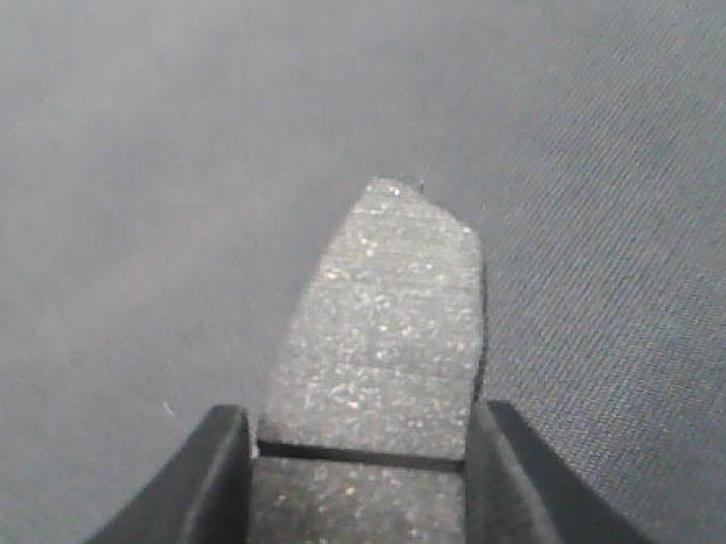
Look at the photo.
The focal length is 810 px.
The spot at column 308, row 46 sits 38.9 centimetres from the camera.
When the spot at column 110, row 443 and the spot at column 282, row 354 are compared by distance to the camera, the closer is the spot at column 282, row 354.
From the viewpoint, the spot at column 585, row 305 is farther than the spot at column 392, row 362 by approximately 17.3 centimetres.
